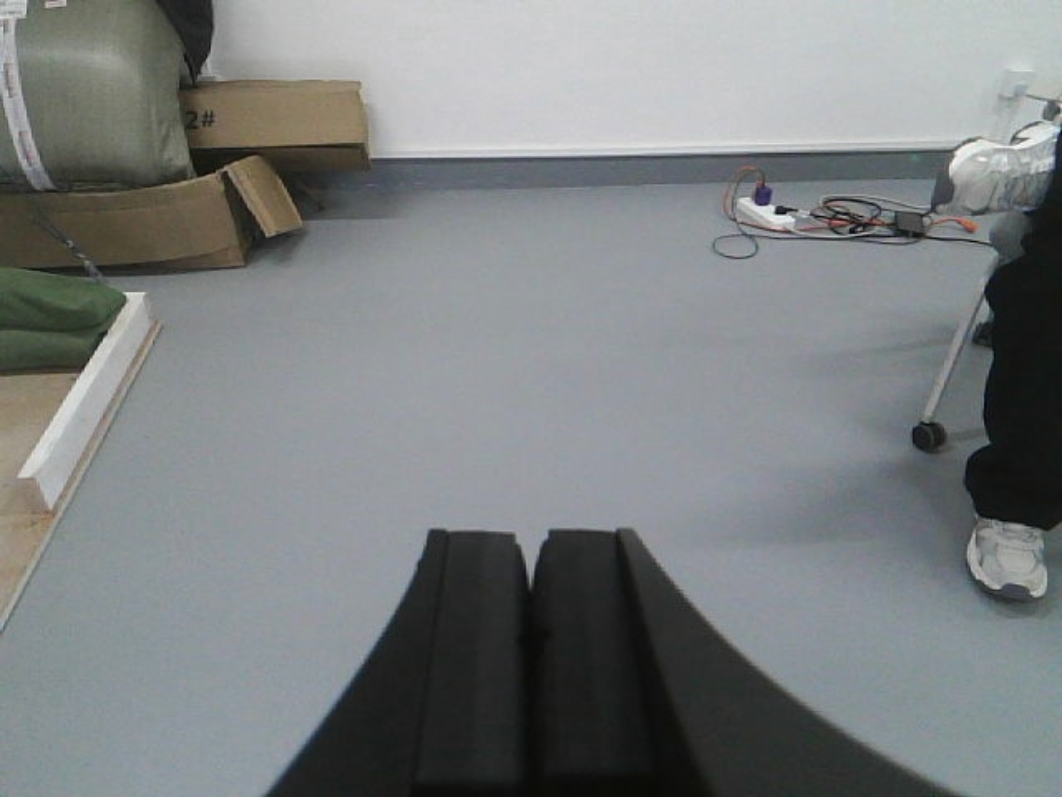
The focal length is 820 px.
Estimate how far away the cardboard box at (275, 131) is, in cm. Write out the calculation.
True span ≈ 24.8 cm
Edges: (275, 82), (275, 166)
Span in the image = 166 - 82 = 84 px
Distance from the camera = focal length × true span / span in the image = 820 × 24.8 / 84 = 242.1 cm
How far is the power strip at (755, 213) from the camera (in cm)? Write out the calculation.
True span ≈ 19.4 cm
Edges: (735, 207), (794, 225)
Span in the image = √((794 - 735)² + (225 - 207)²) = 62 px
Distance from the camera = focal length × true span / span in the image = 820 × 19.4 / 62 = 256.6 cm
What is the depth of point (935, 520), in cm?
145.8
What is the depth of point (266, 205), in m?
2.235
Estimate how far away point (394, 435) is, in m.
1.637
